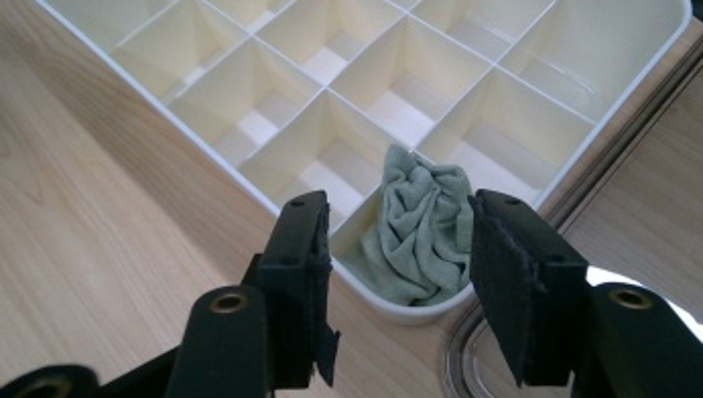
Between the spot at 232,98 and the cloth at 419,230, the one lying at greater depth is the spot at 232,98.
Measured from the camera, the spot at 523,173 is 0.243 m away.
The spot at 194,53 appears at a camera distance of 0.292 m.
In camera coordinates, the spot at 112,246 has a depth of 0.258 m.
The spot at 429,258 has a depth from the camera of 0.191 m.
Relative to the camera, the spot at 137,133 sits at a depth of 0.288 m.
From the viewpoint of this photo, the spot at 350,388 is 0.213 m away.
